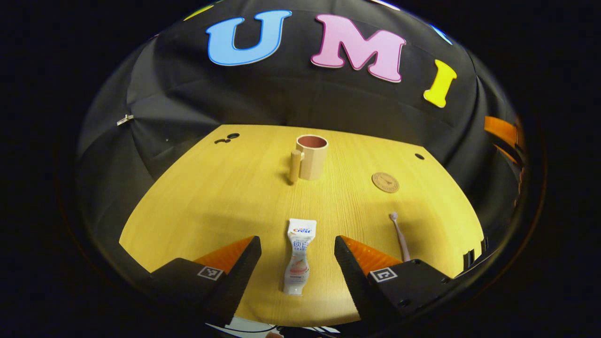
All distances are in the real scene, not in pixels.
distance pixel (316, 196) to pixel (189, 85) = 0.732 metres.
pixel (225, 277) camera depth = 0.064 metres.
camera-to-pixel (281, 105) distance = 0.550 metres.
